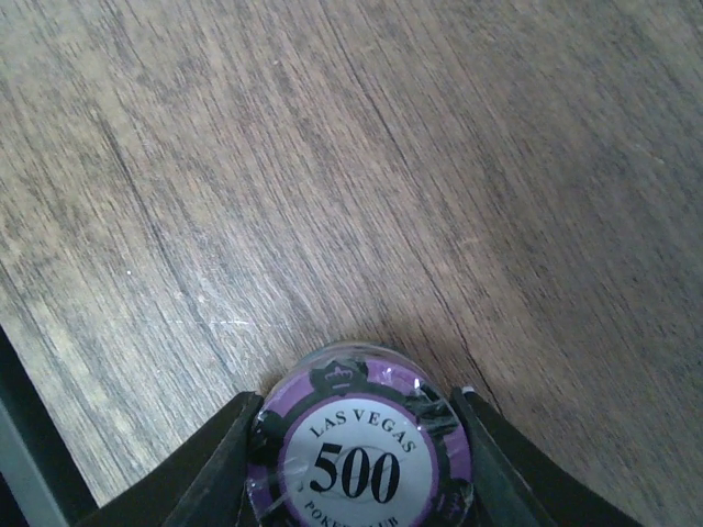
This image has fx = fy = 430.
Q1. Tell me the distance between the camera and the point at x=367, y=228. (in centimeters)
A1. 10.1 cm

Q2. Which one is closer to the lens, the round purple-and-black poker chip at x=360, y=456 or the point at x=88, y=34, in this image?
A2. The round purple-and-black poker chip at x=360, y=456

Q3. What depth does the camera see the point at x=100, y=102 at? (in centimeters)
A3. 10.6 cm

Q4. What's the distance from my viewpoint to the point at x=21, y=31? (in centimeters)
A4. 10.8 cm

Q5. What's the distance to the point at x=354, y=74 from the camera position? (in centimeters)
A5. 10.2 cm

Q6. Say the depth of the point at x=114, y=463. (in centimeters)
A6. 10.3 cm

